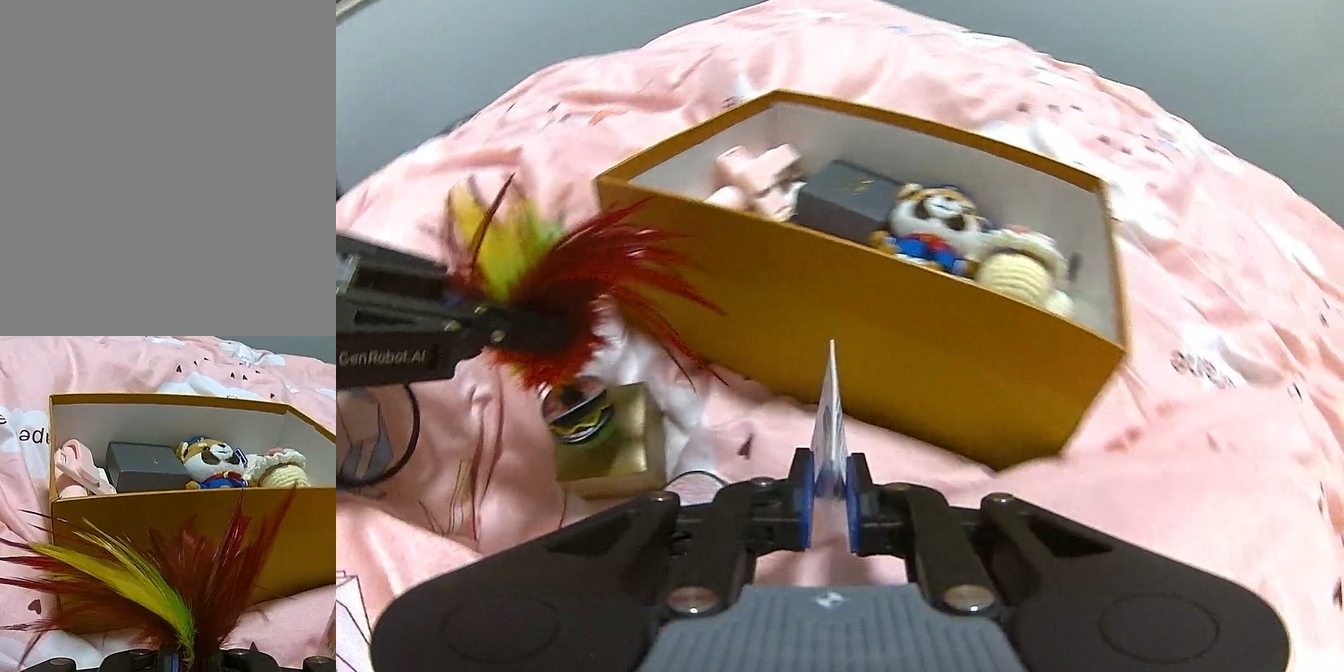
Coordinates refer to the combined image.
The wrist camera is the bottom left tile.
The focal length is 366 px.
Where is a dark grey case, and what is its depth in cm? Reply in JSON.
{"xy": [146, 467], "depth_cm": 35.5}
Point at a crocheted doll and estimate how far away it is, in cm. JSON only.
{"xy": [281, 470], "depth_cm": 37.5}
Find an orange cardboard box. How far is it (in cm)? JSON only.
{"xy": [318, 535], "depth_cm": 27.5}
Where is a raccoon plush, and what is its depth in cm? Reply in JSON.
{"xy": [215, 462], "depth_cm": 37.5}
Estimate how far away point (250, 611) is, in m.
0.30
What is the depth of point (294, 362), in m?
1.01
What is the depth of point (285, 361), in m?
1.00
